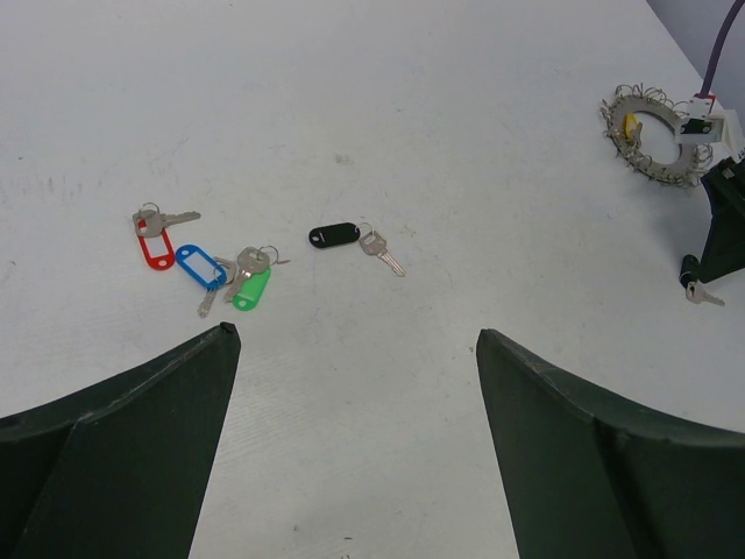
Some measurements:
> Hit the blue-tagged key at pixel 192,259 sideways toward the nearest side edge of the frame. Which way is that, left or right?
left
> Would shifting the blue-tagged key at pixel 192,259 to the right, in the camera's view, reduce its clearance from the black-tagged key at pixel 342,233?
yes
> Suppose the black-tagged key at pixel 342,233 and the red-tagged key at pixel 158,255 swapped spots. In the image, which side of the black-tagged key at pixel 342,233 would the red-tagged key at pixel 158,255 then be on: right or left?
right
